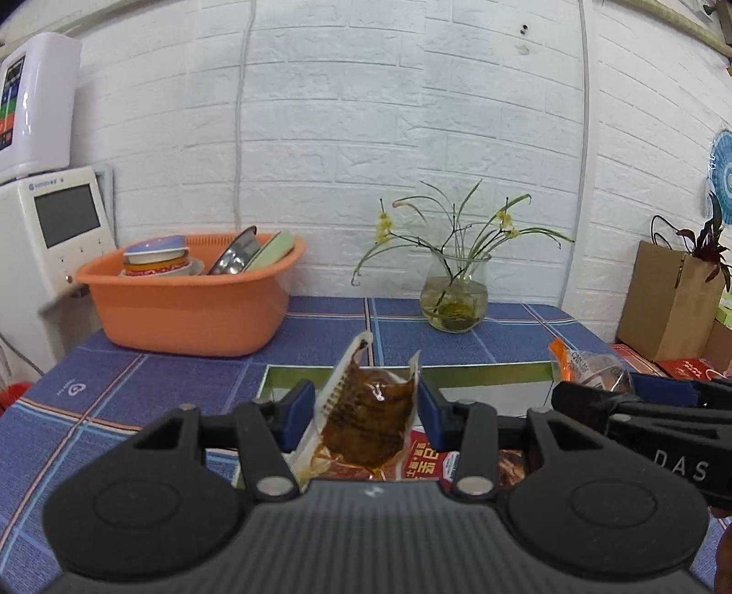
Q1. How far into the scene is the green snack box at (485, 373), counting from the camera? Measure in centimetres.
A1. Approximately 30.0 centimeters.

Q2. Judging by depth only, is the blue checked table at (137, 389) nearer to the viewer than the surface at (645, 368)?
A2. Yes.

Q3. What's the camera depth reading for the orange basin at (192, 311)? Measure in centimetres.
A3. Approximately 35.5 centimeters.

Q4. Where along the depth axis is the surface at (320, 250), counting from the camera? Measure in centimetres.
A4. Approximately 61.2 centimeters.

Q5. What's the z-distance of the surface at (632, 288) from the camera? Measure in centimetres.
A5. Approximately 66.4 centimeters.

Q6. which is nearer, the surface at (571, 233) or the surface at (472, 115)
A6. The surface at (472, 115).

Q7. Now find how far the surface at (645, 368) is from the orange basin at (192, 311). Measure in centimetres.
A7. Approximately 83.5 centimeters.

